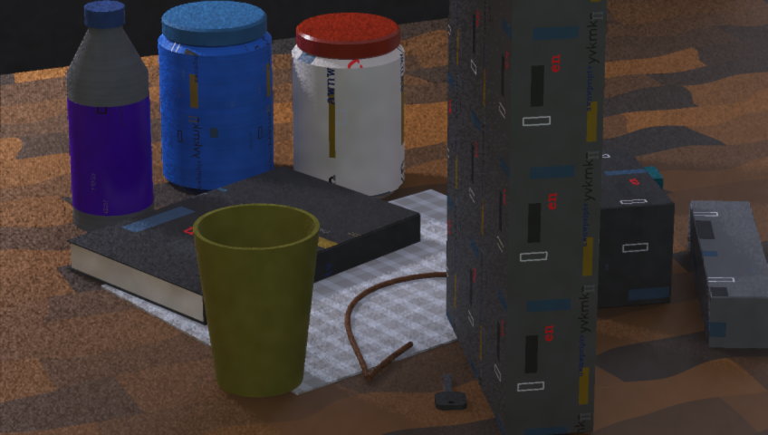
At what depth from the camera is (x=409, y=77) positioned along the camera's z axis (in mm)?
2213

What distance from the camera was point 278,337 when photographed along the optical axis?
156.6 cm

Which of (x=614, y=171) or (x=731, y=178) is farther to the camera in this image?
(x=731, y=178)

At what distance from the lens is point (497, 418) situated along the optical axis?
5.066 ft

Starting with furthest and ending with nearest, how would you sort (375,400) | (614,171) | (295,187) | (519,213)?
(295,187), (614,171), (375,400), (519,213)

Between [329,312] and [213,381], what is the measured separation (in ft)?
0.44

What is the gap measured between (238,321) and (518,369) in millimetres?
184

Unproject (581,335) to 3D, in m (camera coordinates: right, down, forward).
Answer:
(0.122, 0.073, 1.509)

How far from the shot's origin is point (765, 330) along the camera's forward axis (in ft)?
5.42

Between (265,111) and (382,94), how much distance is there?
0.335ft

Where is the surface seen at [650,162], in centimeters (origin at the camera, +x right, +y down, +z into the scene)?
(21.8, -4.5, 200.1)

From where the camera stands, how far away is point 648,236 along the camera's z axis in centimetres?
170.3

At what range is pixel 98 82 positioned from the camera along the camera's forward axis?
1.81 m

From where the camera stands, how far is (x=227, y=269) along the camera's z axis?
60.77 inches

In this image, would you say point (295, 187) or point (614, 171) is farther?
point (295, 187)

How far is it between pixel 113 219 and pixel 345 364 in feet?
0.98

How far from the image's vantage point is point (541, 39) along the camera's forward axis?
143.5 centimetres

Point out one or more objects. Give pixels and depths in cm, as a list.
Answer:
- cup (257, 294): 154.8 cm
- box (729, 274): 168.0 cm
